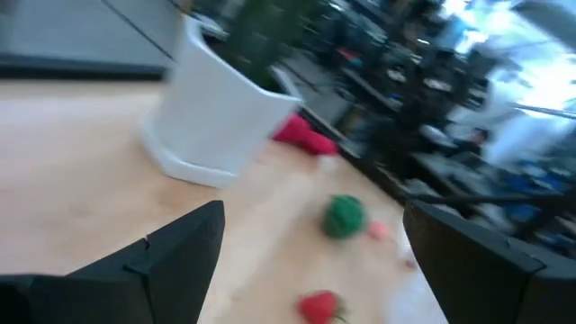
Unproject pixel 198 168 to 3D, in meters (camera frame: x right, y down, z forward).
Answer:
(-0.101, 0.004, 0.322)

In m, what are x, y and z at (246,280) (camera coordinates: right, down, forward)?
(-0.041, 0.108, 0.271)

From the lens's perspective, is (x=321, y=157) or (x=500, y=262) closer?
(x=500, y=262)

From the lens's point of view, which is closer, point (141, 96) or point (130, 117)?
point (130, 117)

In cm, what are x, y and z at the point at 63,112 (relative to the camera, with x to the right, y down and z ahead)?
(-23.2, -5.3, 29.5)

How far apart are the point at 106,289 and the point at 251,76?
27.3 cm

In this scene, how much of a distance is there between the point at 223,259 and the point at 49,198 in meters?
0.15

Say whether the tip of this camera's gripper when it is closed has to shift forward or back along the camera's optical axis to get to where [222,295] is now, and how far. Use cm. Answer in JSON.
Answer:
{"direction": "forward", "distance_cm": 13.5}

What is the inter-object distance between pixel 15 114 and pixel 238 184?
229 mm

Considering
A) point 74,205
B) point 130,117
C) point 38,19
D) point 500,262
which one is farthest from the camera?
point 38,19

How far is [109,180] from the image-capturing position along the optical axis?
0.867 ft

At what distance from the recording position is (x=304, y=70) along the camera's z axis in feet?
15.59

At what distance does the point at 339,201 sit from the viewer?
414mm

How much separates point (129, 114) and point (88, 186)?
0.457 ft

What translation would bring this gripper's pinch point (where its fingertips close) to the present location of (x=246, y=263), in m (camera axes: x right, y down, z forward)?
(-0.054, 0.078, 0.177)

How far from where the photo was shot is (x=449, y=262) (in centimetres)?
8.1

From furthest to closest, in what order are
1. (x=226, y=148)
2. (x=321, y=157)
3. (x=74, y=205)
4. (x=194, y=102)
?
(x=321, y=157) → (x=226, y=148) → (x=194, y=102) → (x=74, y=205)

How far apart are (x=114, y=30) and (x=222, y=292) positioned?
310.8 centimetres

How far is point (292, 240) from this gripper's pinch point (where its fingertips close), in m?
0.26

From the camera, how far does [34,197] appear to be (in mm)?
213

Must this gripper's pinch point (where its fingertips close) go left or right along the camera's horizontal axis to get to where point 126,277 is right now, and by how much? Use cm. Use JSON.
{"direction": "left", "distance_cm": 4.2}

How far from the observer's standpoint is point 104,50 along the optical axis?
2.20 m

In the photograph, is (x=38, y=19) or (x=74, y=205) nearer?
(x=74, y=205)

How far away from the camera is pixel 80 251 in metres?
0.20

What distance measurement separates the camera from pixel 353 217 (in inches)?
15.77

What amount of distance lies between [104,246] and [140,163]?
0.361 feet

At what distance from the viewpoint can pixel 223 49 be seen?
0.977 feet
